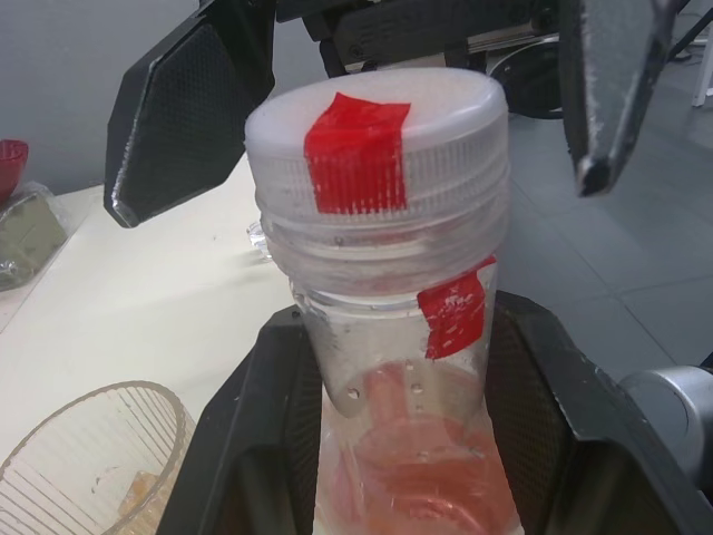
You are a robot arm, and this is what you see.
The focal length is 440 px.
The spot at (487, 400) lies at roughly 8 cm from the camera.
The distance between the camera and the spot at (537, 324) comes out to 7 cm.
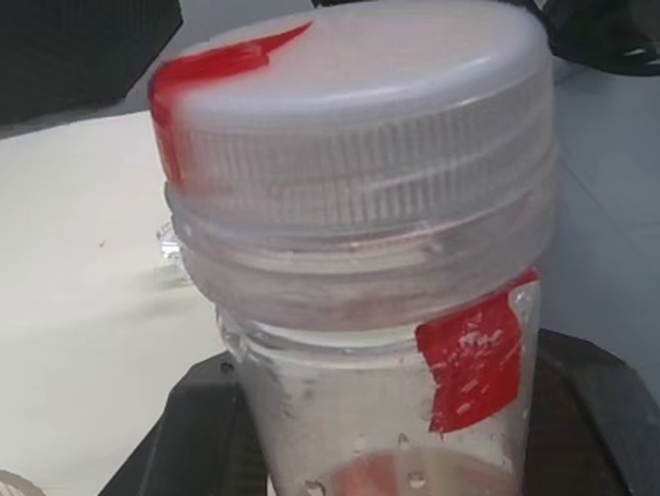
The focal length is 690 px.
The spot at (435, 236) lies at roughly 5 cm from the camera.
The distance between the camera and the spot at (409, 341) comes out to 6 cm.
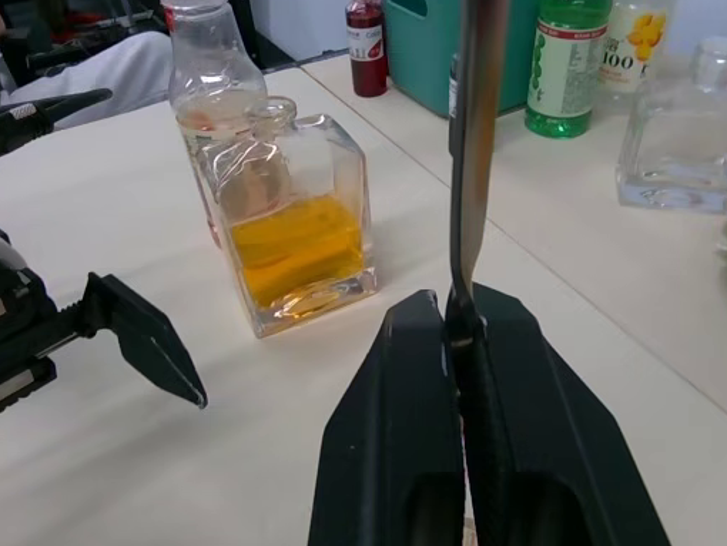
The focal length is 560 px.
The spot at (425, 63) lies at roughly 54 cm from the camera.
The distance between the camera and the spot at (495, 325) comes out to 8 cm.
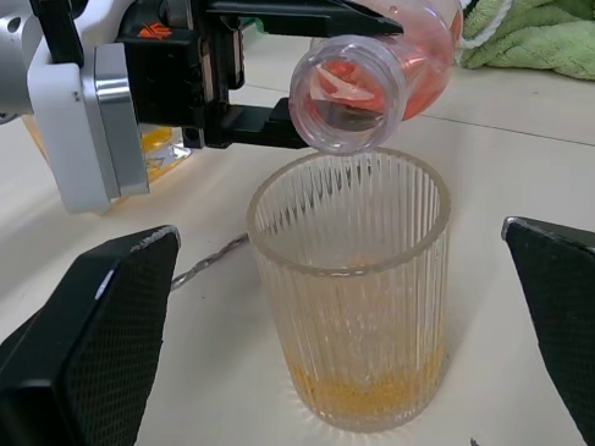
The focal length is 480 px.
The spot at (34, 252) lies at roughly 32 cm from the camera.
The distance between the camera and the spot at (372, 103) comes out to 17 cm.
